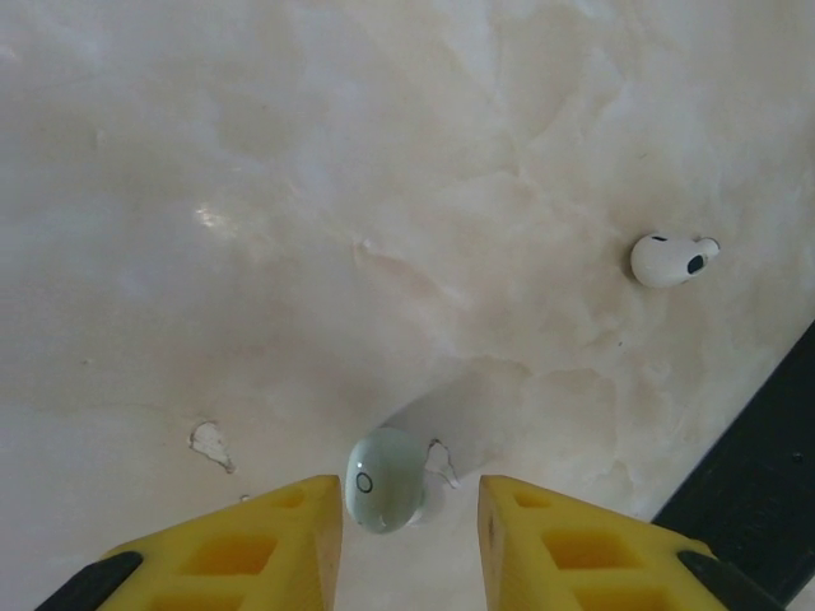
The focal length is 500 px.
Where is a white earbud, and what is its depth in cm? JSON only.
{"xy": [669, 259], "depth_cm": 11.7}
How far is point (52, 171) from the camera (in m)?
0.069
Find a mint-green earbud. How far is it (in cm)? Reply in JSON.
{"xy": [385, 479], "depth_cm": 9.4}
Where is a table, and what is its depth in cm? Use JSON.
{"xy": [255, 191], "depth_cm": 8.2}
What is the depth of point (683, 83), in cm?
11.9
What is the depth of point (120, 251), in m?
0.076
